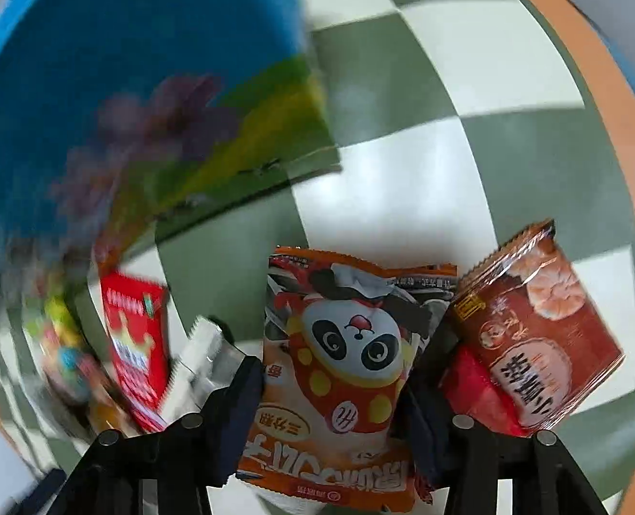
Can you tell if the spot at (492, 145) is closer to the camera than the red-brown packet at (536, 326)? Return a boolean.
False
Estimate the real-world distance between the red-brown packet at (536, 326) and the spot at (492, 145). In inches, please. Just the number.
3.5
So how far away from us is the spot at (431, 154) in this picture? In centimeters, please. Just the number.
13.0
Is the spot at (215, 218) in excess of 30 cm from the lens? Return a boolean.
False
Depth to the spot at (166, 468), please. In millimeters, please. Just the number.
52
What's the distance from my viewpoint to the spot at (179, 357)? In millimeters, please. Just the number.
148
